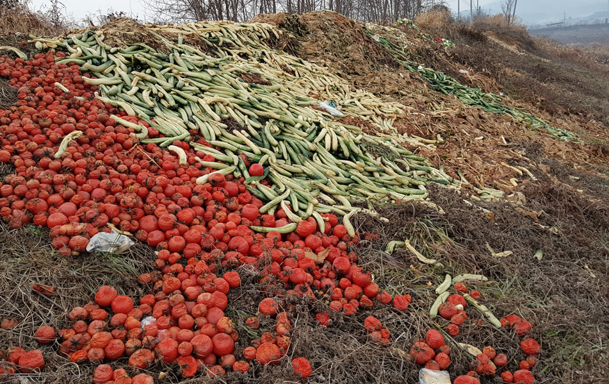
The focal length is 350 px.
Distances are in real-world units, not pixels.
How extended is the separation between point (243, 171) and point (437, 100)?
6.88m

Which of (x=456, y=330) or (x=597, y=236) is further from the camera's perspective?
(x=597, y=236)

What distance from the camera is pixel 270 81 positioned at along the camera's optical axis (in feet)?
21.4

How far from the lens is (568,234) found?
13.6 ft

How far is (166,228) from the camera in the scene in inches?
117

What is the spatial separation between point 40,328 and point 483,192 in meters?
5.14

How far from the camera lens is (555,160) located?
271 inches

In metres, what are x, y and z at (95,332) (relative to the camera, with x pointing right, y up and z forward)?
(-1.35, -0.90, 2.24)

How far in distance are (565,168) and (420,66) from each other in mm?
6410

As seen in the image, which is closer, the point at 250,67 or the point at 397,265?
the point at 397,265

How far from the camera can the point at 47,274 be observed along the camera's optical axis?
8.31 ft

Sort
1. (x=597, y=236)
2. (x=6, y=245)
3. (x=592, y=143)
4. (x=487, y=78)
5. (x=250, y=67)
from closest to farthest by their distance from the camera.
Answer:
(x=6, y=245), (x=597, y=236), (x=250, y=67), (x=592, y=143), (x=487, y=78)

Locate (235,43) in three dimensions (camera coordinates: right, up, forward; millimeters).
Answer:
(-1506, 3220, 7639)

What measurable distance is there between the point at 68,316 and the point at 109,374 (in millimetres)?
602

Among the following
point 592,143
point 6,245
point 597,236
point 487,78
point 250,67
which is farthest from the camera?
point 487,78

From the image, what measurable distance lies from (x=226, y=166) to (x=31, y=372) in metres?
2.39

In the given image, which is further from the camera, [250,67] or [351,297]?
[250,67]

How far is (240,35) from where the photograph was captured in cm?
796

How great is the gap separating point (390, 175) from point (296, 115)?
172 centimetres

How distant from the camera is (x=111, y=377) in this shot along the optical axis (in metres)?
2.03

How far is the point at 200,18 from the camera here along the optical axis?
53.1 feet

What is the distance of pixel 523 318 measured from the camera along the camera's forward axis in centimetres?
281

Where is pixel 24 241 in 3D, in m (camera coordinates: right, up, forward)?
(-2.20, -0.39, 2.73)
